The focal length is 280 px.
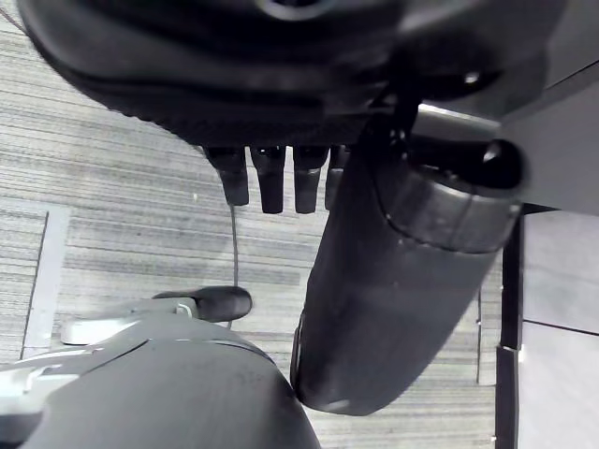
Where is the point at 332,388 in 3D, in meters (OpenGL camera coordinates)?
(0.005, -0.041, -0.077)

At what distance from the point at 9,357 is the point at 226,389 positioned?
0.698 metres

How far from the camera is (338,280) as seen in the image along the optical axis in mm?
61

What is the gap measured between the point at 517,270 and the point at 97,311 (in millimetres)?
983

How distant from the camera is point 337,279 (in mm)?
61

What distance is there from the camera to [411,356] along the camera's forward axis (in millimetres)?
64

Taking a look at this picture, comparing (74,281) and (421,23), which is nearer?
(421,23)

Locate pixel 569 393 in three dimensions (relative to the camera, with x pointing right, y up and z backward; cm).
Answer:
(55.5, -33.9, -60.6)

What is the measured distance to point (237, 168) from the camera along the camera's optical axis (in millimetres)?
137

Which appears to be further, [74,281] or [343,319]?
[74,281]

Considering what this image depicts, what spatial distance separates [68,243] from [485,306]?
967 millimetres

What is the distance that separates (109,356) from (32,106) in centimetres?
72.7

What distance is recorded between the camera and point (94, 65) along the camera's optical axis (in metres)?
0.046

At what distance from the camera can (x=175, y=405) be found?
85 mm

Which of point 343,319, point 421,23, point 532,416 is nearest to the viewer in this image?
point 421,23

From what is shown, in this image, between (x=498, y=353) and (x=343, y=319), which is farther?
(x=498, y=353)

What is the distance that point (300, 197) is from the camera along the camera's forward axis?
155mm

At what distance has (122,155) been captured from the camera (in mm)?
589

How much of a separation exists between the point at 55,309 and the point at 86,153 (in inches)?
12.16

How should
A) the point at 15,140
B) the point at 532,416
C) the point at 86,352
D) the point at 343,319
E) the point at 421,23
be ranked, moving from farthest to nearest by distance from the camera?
1. the point at 532,416
2. the point at 15,140
3. the point at 86,352
4. the point at 343,319
5. the point at 421,23

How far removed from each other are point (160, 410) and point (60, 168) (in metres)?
0.686

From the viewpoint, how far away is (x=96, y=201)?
1.870ft

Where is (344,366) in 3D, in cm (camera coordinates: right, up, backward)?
(0.8, -3.2, -7.1)
